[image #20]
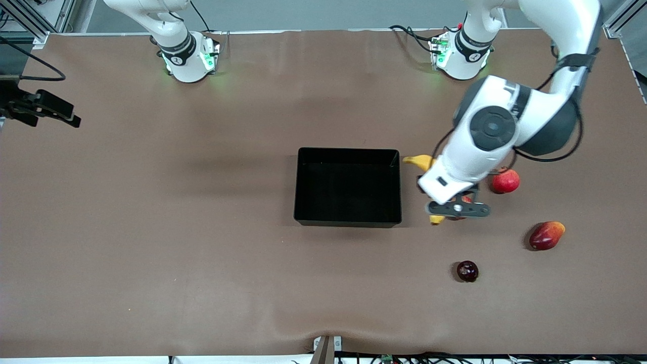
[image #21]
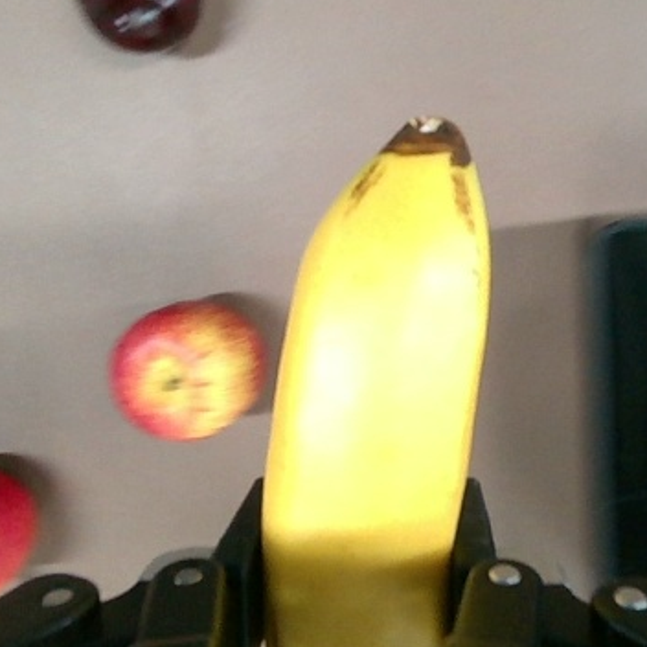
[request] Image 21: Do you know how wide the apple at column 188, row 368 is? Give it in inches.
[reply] Approx. 3.1 inches.
